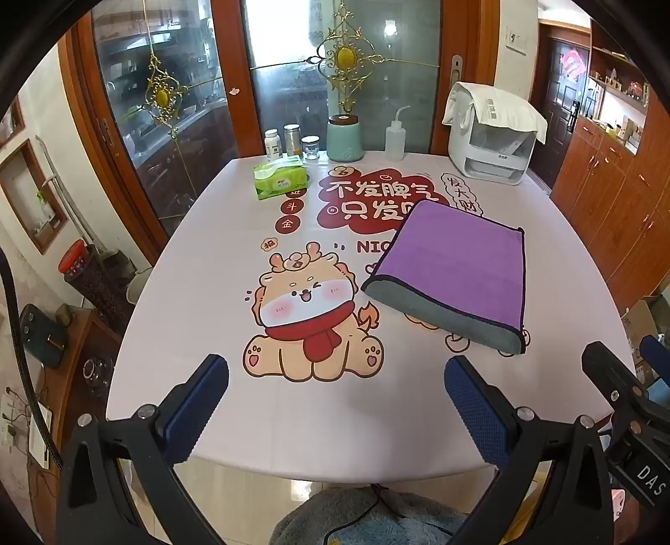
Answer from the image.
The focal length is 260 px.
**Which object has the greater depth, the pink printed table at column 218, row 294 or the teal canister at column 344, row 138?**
The teal canister

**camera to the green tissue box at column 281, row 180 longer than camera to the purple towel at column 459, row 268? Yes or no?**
Yes

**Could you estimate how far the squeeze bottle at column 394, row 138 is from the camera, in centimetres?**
Approximately 68.0 cm

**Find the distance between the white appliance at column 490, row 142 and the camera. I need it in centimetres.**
Approximately 57.1 cm

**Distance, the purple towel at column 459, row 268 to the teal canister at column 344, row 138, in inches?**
Approximately 19.5 in

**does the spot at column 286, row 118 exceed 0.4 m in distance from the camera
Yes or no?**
Yes

